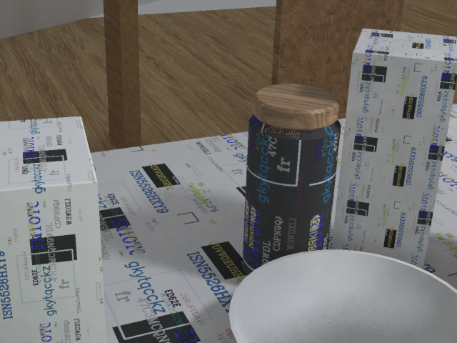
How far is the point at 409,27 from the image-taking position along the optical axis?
4.586 metres

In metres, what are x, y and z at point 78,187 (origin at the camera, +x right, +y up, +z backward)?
(-0.072, -0.008, -0.331)

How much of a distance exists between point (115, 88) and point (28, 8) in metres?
1.906

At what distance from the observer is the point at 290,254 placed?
51.3cm

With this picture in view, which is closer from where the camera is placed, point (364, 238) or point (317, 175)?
point (317, 175)

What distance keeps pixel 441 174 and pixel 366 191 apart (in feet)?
0.869

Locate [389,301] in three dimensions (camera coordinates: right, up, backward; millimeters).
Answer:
(117, -95, -504)

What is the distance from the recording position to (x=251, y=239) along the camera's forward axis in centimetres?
53.1

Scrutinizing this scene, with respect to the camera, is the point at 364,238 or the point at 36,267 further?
the point at 364,238

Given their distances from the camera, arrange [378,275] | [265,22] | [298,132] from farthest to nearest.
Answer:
1. [265,22]
2. [378,275]
3. [298,132]

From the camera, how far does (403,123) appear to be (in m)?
0.483

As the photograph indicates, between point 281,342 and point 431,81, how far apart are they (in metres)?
0.203

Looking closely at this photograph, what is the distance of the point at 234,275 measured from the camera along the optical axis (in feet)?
1.832

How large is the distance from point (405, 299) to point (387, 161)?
10.0cm

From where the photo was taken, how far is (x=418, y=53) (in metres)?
0.471

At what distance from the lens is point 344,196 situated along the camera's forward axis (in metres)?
0.518

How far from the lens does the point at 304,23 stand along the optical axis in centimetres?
228.8

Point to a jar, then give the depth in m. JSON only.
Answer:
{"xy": [290, 172], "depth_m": 0.490}
